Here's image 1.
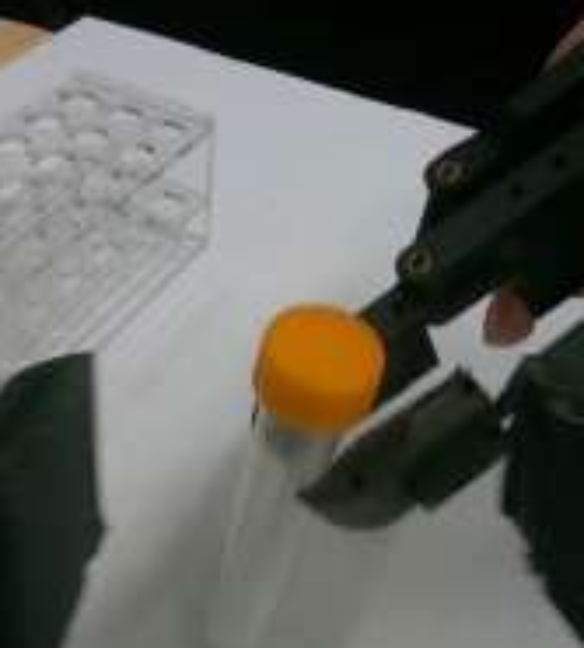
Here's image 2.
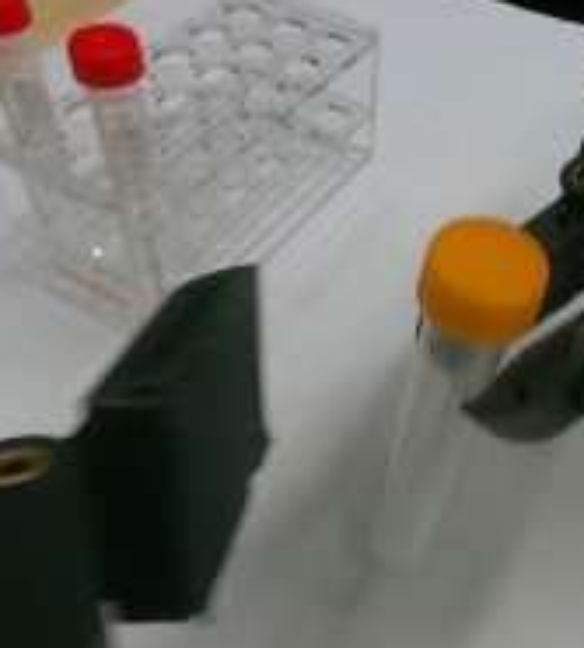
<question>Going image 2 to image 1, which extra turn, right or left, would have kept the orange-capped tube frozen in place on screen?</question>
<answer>left</answer>
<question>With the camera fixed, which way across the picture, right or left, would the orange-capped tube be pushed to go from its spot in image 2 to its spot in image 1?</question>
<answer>left</answer>
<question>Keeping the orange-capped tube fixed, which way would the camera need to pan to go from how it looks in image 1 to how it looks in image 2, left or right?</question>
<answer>left</answer>
